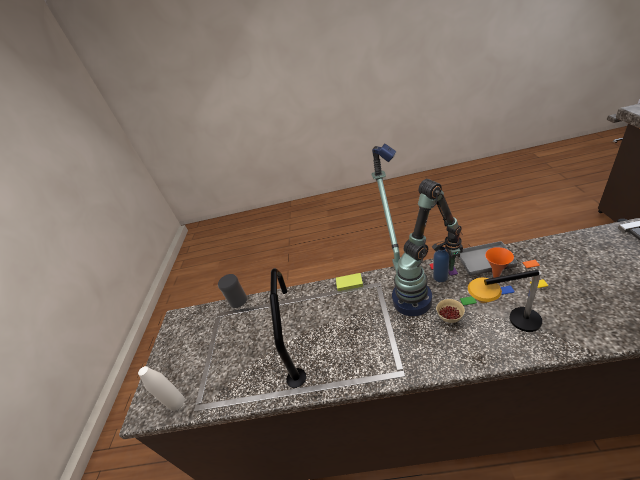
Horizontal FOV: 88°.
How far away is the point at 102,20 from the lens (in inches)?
119.61

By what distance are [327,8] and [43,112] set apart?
2.542m

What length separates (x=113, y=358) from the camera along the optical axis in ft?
9.091

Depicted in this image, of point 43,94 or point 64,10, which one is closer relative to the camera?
point 43,94

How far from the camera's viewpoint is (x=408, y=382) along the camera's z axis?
1251 millimetres

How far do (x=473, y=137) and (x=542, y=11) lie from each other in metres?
1.265

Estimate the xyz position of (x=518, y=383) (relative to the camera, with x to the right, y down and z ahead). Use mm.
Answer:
(768, 555, 1288)

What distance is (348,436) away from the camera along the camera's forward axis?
1.513m

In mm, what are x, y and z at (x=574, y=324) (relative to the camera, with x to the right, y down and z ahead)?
(978, 325, 1280)

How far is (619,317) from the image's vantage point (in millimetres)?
1262

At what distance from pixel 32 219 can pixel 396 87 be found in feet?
11.147

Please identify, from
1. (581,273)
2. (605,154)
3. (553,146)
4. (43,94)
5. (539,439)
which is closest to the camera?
(581,273)

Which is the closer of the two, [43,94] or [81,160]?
[43,94]

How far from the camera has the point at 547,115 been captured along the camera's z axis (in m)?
3.805

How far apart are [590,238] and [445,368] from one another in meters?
0.999

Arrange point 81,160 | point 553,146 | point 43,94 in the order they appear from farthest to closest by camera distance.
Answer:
point 553,146 > point 81,160 > point 43,94

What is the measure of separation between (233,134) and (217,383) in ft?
9.806

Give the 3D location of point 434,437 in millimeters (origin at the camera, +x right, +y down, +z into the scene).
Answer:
(540, 932, 1572)

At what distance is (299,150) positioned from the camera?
3.910 meters

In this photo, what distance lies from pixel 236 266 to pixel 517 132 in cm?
357.8

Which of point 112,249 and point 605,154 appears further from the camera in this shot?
point 605,154

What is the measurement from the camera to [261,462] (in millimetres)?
1652

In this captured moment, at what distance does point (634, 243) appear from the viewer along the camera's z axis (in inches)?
59.18
